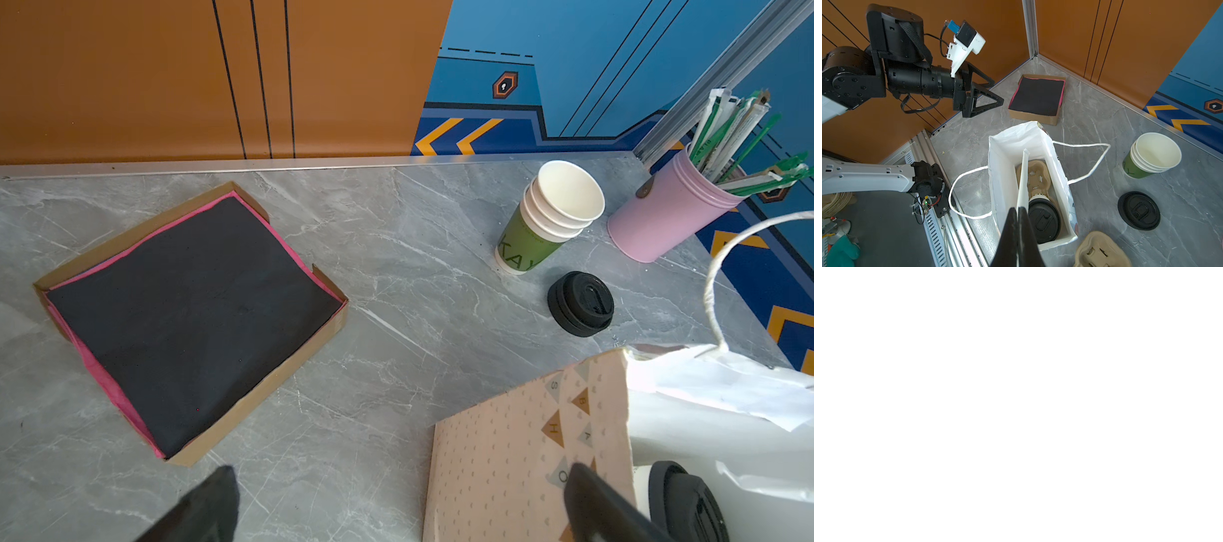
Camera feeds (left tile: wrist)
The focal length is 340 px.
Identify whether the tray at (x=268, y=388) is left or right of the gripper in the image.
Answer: left
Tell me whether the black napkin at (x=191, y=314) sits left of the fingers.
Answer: yes
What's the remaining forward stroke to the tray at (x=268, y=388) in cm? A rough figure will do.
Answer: 19
